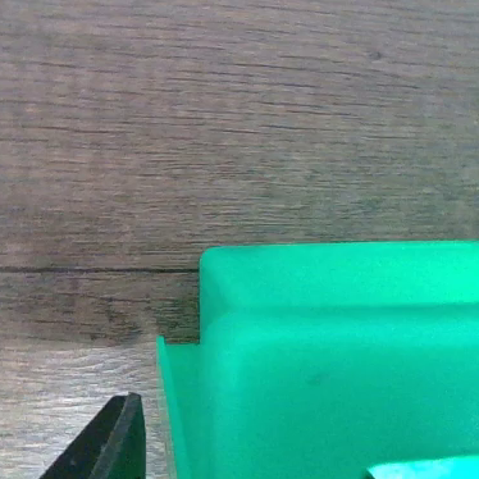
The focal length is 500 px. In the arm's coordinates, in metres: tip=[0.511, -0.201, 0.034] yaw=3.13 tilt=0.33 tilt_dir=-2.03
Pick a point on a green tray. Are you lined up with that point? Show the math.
Green tray: pixel (409, 363)
Going straight down, the gripper lands at: (205, 423)
Gap right in the image ~ 0.017 m
Gap up in the image ~ 0.027 m
Image right, in the arm's axes = (cos(yaw), sin(yaw)) = (cos(3.13), sin(3.13)) = (-1.000, 0.012)
Image up, in the arm's axes = (-sin(yaw), cos(yaw)) = (-0.012, -1.000)
Move = gap right * image right + gap up * image up = 0.017 * (-1.000, 0.012) + 0.027 * (-0.012, -1.000) = (-0.017, -0.027) m
Target = tip + move = (0.511, -0.201) + (-0.017, -0.027) = (0.494, -0.228) m
Length of the move = sqrt((-0.017)**2 + (-0.027)**2) = 0.032 m
Lined up (within 0.02 m)? 0.032 >= 0.02, so no
